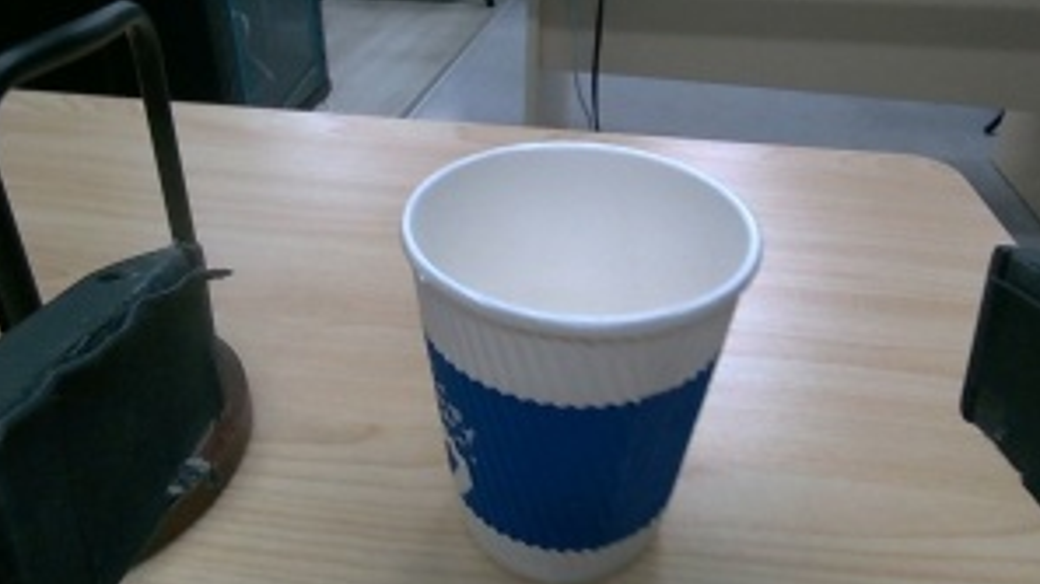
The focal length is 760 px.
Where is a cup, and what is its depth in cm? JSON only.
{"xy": [583, 347], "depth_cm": 14.1}
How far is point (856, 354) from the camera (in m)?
0.273
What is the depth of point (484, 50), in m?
2.725
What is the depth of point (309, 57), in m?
2.059
